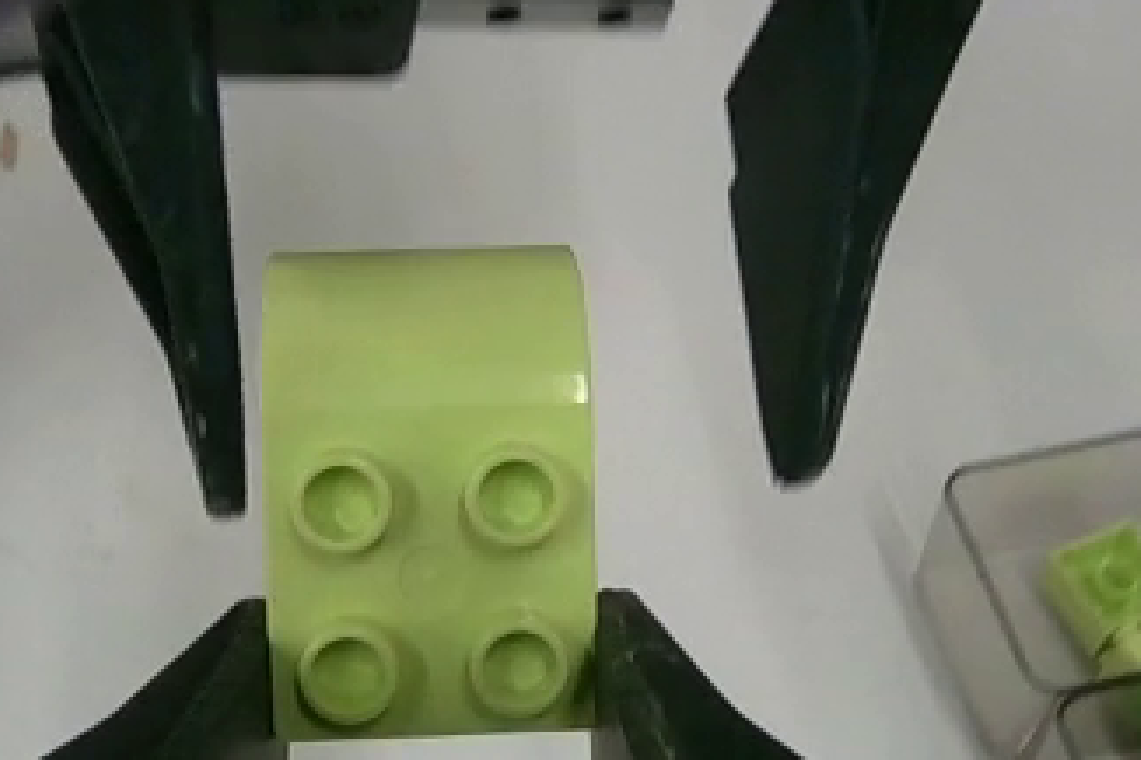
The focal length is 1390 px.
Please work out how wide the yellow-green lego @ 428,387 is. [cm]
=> Approx. 3 centimetres
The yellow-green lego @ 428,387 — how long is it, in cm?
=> Approx. 5 centimetres
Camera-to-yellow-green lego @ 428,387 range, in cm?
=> Approx. 14 centimetres
